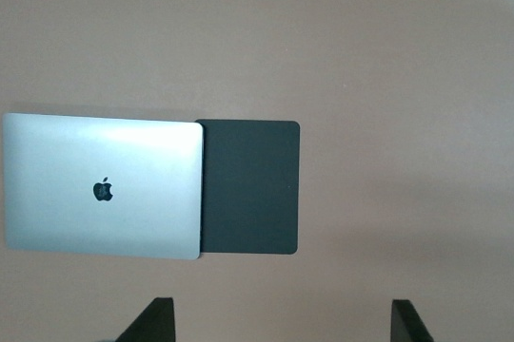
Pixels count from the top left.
Input: Which side edge, right or left, could the laptop reach with the shorter sideways trip?
Output: Left
Input: With x growing to the right, is centre_x minus the laptop's x less than zero?
Output: No
